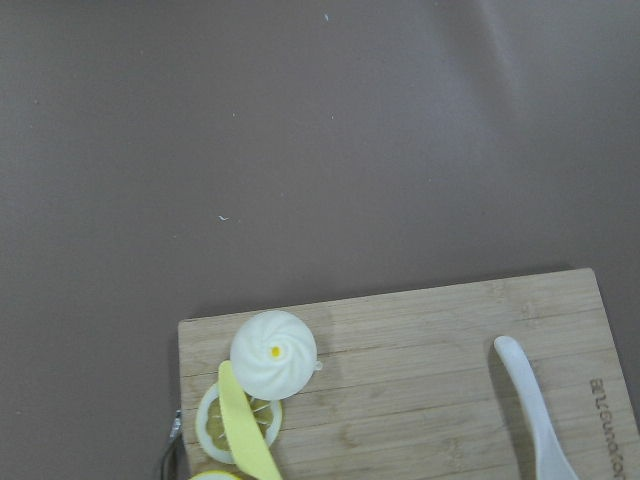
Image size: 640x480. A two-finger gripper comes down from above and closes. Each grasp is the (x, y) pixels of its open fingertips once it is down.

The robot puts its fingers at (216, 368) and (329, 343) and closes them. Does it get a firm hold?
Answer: Yes

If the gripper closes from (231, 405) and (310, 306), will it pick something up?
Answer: Yes

